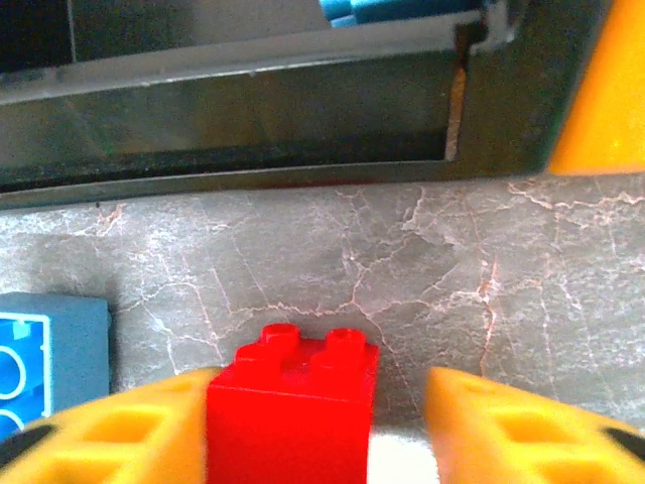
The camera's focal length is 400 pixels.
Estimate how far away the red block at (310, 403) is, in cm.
7.8
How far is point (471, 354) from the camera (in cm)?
9.6
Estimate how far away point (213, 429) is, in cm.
7.7
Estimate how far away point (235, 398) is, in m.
0.077
